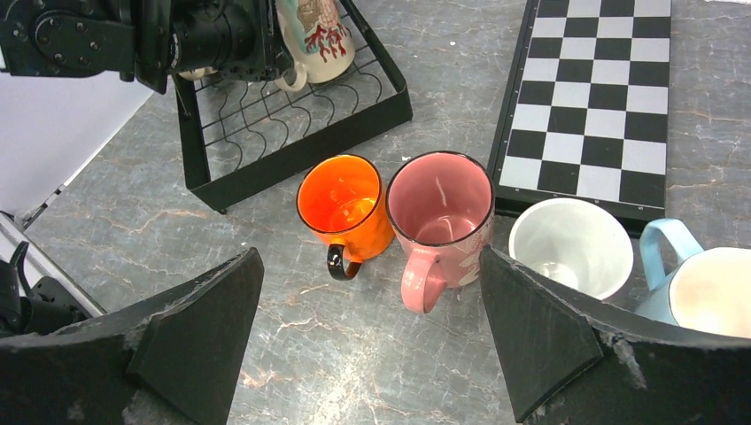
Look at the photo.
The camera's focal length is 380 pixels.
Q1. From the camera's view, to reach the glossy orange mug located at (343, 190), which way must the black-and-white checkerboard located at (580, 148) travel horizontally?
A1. left

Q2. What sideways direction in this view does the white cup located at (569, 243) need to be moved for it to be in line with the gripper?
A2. left

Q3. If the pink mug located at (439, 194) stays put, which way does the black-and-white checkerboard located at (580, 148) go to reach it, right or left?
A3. left

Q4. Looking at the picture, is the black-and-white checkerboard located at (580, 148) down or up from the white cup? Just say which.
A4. up

